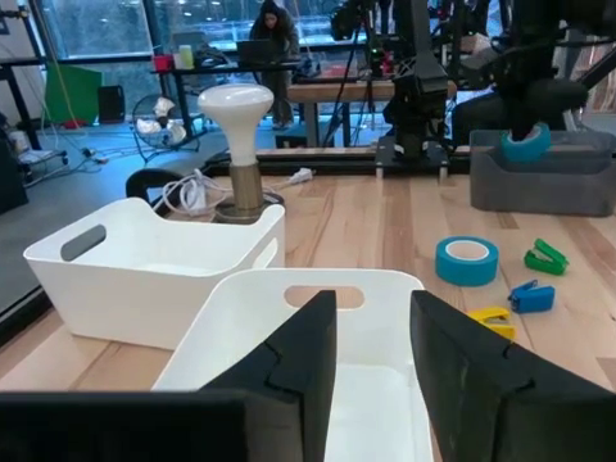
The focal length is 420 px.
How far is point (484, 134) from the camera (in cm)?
61.1
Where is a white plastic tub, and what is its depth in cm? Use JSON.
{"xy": [105, 254], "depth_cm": 42.0}
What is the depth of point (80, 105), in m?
4.178
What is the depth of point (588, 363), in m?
0.307
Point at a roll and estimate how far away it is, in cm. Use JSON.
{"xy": [467, 252], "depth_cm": 42.1}
